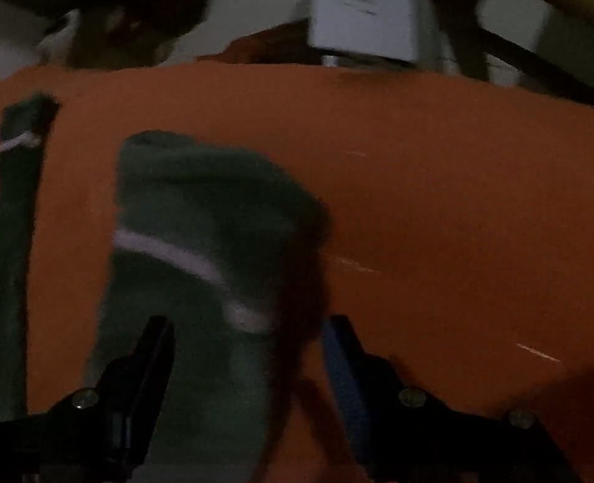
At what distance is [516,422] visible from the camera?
7.2cm

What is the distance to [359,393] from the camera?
8.7 centimetres

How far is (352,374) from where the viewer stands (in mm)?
94

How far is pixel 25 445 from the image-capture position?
0.192 ft

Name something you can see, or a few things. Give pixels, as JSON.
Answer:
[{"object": "green trouser leg", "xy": [200, 239]}]

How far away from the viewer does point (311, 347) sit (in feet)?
0.60

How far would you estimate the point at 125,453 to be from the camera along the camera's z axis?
64 millimetres

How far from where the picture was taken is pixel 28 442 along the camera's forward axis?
2.34 inches

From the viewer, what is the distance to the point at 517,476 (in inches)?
2.25
